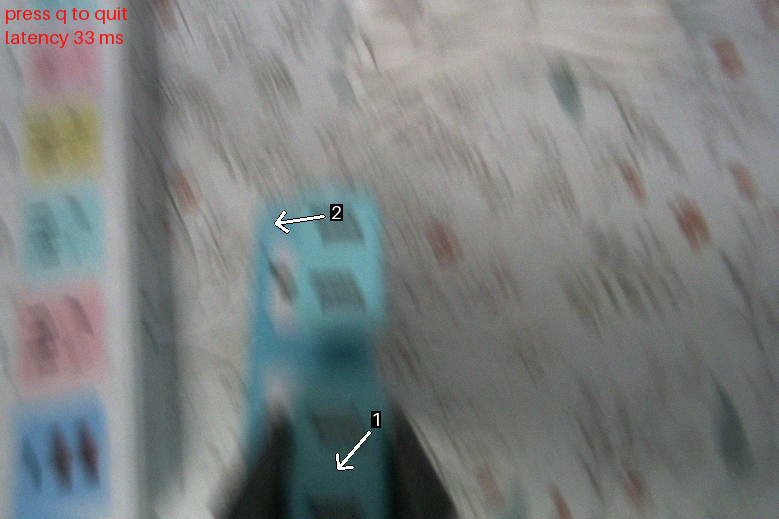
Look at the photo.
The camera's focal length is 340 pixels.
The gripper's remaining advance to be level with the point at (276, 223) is seven centimetres.
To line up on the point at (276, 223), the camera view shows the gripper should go up.
